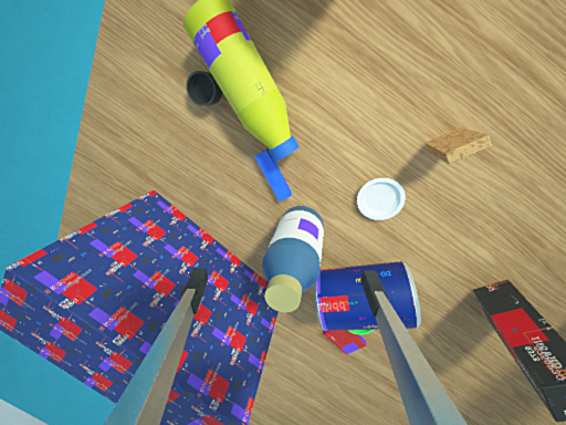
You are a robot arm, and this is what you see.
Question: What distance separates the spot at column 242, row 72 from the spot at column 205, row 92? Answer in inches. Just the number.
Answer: 3.0

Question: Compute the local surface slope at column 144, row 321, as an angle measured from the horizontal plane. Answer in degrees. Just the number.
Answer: 90

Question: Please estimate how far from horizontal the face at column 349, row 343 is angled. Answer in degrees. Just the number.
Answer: 0

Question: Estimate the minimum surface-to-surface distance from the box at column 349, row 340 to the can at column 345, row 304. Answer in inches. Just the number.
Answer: 1.7

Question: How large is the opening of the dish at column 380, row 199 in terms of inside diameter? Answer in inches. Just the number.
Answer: 1.7

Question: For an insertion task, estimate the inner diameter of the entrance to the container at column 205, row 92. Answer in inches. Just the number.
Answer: 1.1

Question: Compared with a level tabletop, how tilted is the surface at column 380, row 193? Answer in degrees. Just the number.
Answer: 0

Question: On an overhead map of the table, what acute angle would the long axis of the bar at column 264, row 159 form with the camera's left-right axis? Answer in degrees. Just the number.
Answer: 62

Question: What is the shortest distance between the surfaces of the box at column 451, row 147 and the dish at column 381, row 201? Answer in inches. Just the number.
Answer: 1.6

